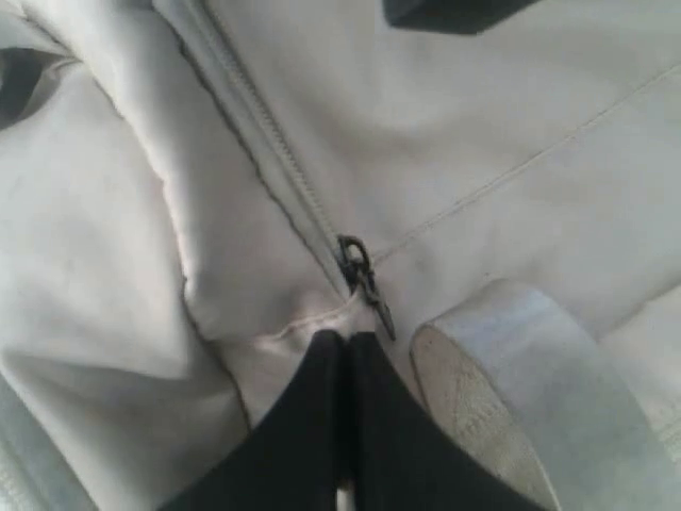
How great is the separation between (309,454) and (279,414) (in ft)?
0.040

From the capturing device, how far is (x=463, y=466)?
0.226 ft

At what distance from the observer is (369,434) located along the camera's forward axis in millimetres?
77

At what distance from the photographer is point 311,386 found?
0.090 meters

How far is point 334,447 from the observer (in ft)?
0.251

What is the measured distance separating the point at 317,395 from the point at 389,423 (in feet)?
0.045

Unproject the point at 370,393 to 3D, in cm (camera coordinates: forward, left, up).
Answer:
(8.9, -0.5, -2.7)

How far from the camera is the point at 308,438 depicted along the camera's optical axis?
76 mm

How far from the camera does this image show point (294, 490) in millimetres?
62

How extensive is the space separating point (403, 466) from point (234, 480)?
2.1 centimetres

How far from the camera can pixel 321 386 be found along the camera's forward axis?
0.296 ft

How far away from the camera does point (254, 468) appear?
0.221 ft

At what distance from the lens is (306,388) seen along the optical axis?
0.090 m

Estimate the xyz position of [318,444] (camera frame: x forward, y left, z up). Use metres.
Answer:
(0.074, 0.003, -0.030)

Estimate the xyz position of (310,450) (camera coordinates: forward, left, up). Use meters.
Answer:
(0.072, 0.004, -0.030)
